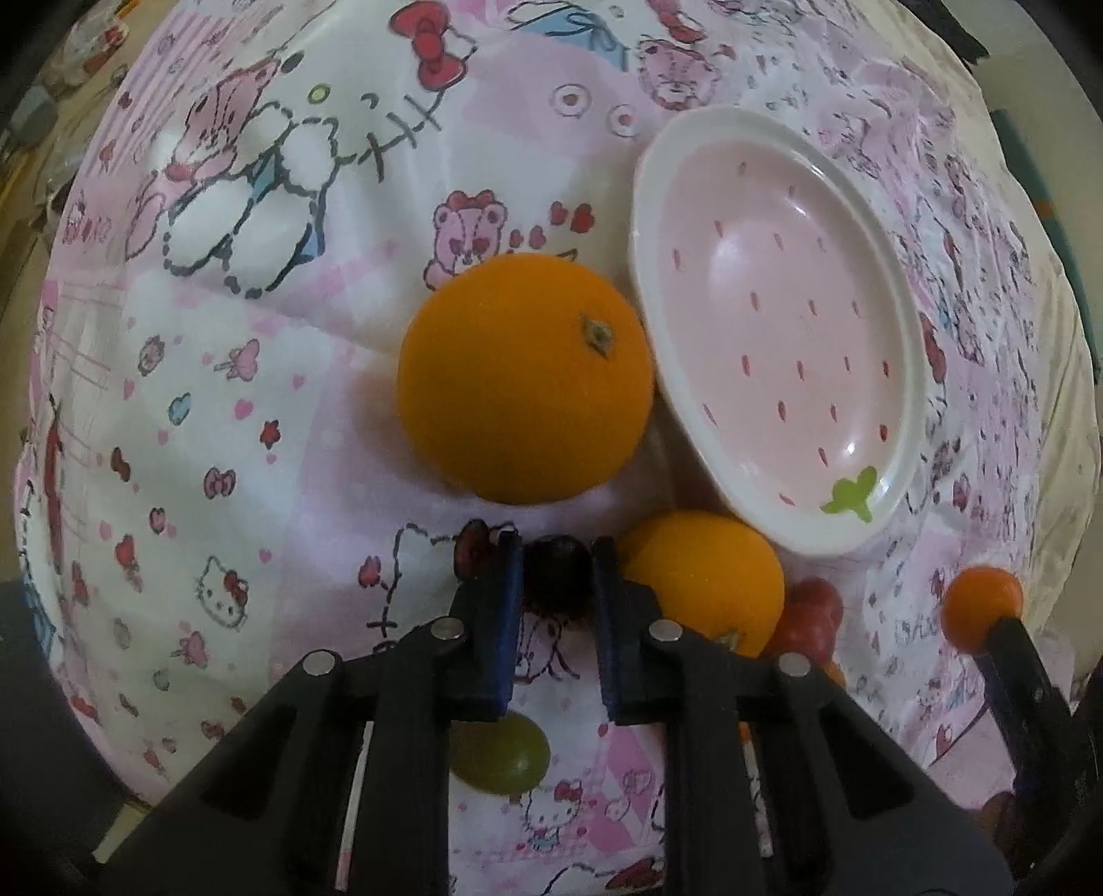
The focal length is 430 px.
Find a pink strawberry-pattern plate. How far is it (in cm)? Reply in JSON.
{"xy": [783, 324], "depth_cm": 16.6}
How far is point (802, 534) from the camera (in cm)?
13.1
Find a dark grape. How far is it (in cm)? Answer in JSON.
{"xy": [557, 571], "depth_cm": 11.0}
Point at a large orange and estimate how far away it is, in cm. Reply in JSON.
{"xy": [526, 378], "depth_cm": 8.0}
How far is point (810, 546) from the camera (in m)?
0.13
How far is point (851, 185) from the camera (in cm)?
15.7
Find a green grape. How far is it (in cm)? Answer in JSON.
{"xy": [500, 755], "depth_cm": 9.6}
